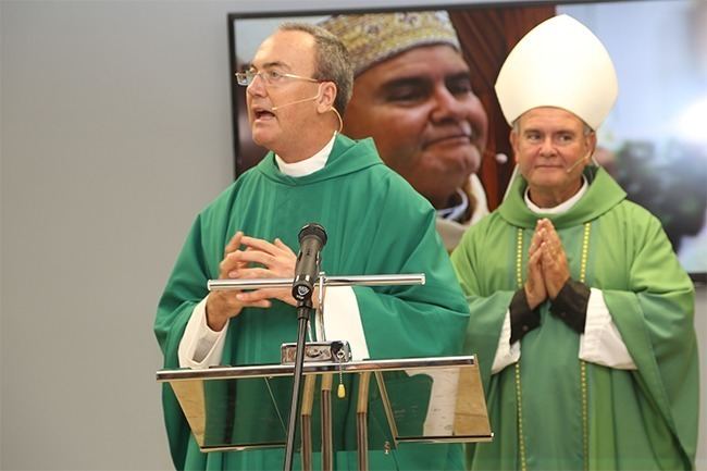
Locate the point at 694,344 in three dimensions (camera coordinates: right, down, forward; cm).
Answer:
(130, 41, 1010)

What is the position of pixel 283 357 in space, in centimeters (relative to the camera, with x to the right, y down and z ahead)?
(-15, 26, 575)

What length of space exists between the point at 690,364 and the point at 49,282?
3.49 m

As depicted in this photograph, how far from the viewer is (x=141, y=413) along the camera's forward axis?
1212 cm

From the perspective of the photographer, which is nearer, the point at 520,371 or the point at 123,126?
the point at 520,371

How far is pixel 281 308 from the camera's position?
8.34 metres

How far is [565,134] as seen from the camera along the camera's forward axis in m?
10.5

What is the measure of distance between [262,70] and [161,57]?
11.9 ft

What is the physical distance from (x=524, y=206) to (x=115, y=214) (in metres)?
2.44

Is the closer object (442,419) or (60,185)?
(442,419)

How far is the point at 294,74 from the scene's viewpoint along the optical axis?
8.80 meters

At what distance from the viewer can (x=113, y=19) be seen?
12430 millimetres

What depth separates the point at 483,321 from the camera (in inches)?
396

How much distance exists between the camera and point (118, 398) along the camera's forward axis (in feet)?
39.8

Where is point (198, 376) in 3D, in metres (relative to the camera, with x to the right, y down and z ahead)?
(-0.33, 0.30, 5.67)

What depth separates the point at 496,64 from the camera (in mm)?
11852

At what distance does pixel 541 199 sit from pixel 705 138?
1.37 metres

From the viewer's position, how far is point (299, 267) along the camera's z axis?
5.61 metres

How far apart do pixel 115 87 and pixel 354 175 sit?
3712mm

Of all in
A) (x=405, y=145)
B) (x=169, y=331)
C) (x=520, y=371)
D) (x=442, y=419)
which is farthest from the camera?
(x=405, y=145)

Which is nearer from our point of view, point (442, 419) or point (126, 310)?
point (442, 419)

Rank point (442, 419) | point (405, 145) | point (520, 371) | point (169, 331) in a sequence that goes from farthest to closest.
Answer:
point (405, 145)
point (520, 371)
point (169, 331)
point (442, 419)

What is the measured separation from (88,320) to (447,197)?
1.77 m
